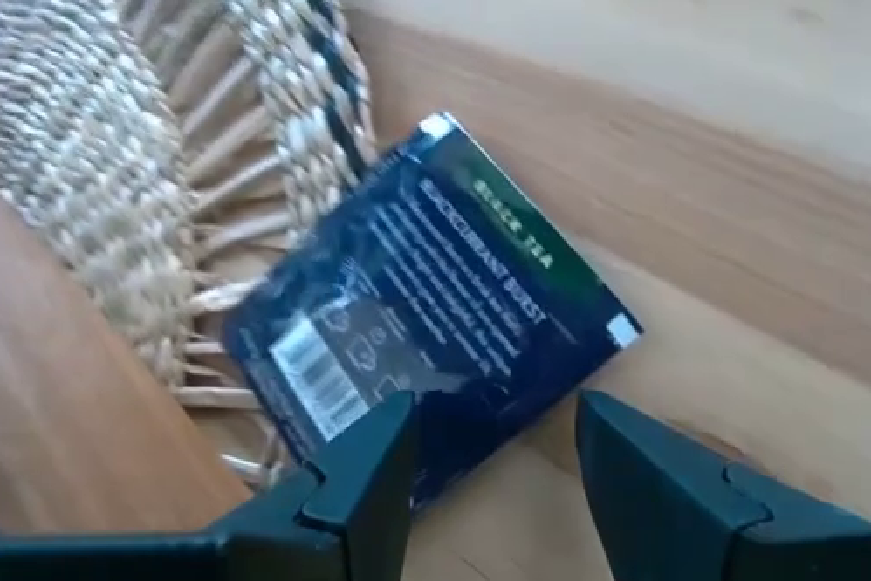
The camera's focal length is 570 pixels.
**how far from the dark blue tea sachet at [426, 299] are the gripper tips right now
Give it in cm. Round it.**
3 cm

